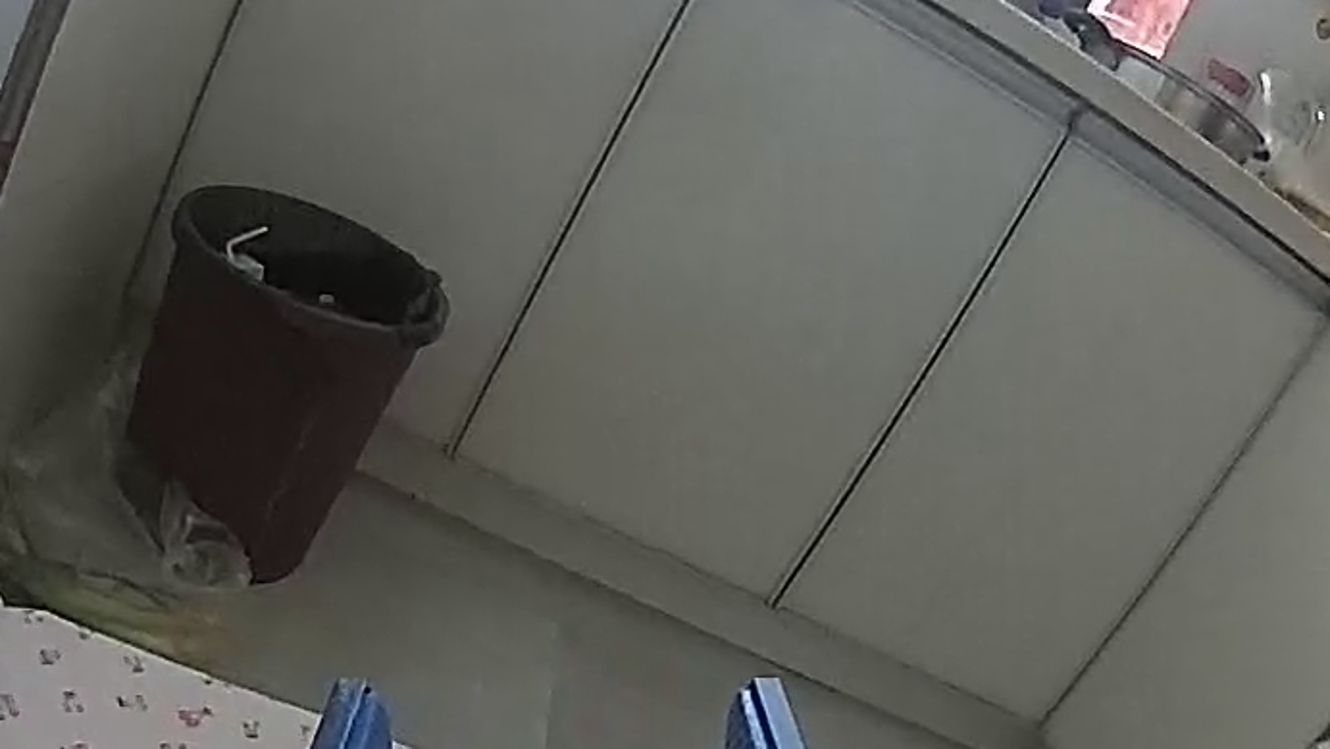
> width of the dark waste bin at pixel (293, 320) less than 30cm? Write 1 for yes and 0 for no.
1
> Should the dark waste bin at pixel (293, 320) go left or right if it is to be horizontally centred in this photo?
right
